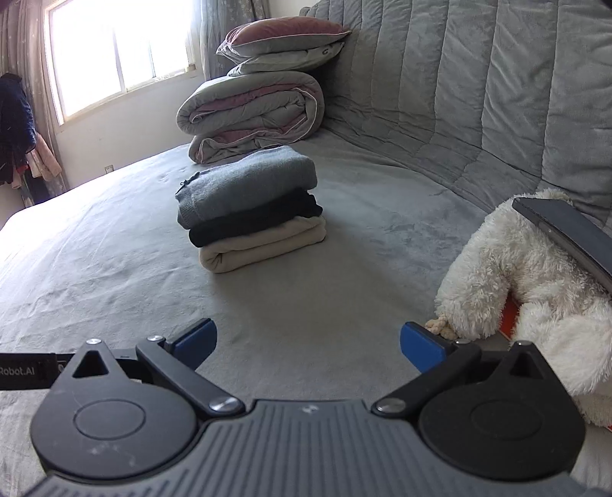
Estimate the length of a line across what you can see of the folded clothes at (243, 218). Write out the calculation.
Actual span ~ 17.3 cm
Endpoints: (189, 233), (315, 200)
Span in the image = sqrt((315 - 189)**2 + (233 - 200)**2) = 130 px
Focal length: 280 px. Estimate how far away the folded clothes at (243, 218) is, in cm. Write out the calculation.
Distance = focal length * actual span / span in the image = 280 * 17.3 / 130 = 37.3 cm
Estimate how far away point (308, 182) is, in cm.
37.0
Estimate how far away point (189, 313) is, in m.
0.317
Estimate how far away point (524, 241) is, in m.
0.235
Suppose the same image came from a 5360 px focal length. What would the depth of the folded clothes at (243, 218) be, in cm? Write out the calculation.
Distance = focal length * actual span / span in the image = 5360 * 17.3 / 130 = 713.3 cm
